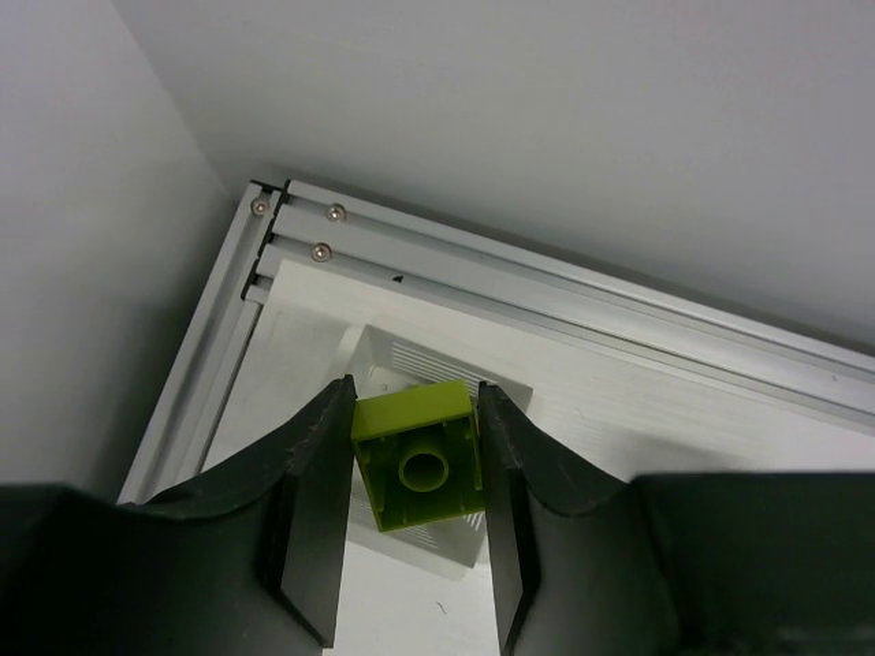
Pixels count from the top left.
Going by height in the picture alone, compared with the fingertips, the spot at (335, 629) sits lower.
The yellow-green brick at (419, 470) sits 2.1 cm from the gripper's fingertips.
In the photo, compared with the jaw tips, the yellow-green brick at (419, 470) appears lower.
